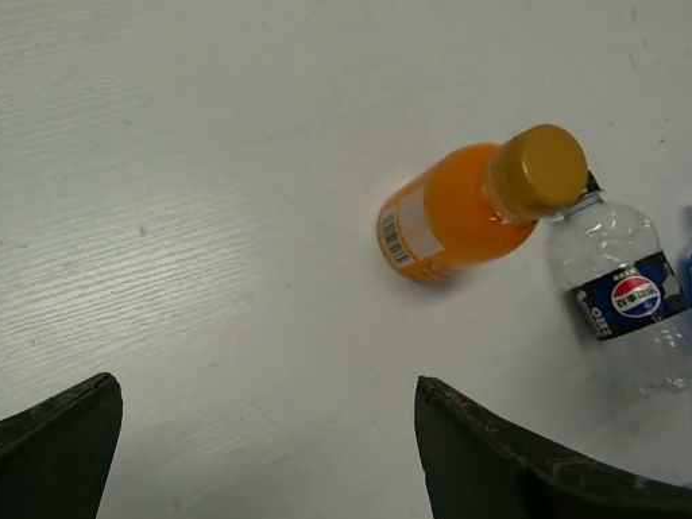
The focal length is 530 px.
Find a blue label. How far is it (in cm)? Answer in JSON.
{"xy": [640, 295], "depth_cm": 33.2}
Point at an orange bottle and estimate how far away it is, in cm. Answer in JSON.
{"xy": [478, 202], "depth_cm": 25.9}
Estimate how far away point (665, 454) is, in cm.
39.0
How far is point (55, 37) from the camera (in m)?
0.294
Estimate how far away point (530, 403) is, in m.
0.360
